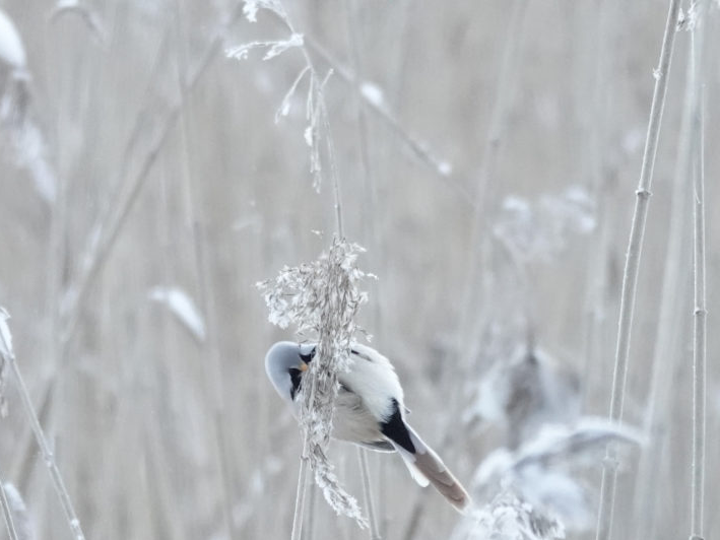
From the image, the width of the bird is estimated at 0.057 metres.
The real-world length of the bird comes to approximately 0.163 metres.
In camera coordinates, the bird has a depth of 1.141 metres.
